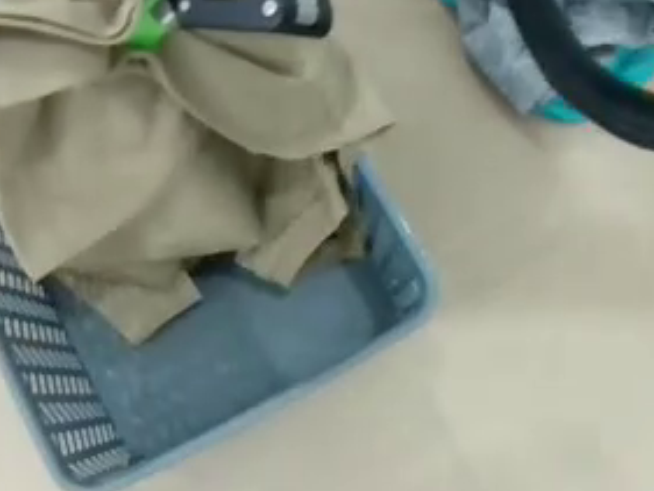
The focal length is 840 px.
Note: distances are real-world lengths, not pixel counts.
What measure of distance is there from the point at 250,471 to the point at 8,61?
31.8 cm

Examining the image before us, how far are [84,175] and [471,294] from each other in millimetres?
277

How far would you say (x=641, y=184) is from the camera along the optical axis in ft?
1.831

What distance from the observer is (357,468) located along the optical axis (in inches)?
20.94

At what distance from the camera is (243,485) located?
0.531 m

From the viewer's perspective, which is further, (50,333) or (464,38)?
(464,38)

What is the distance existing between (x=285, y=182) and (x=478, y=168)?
0.499 ft

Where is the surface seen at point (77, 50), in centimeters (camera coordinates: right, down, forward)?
(-10.0, -7.9, 32.4)

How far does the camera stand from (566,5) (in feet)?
1.723

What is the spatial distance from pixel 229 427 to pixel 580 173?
0.300 meters

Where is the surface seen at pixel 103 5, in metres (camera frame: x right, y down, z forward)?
(-0.091, -0.098, 0.327)

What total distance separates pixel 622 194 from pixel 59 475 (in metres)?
0.401

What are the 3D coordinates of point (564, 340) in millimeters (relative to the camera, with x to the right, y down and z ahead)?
(157, 63, 542)

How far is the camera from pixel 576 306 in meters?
0.546

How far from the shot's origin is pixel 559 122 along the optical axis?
1.859 feet

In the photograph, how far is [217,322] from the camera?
54.5 cm

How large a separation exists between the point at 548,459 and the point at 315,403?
157 mm

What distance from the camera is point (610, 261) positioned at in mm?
550

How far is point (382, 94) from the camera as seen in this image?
1.874ft
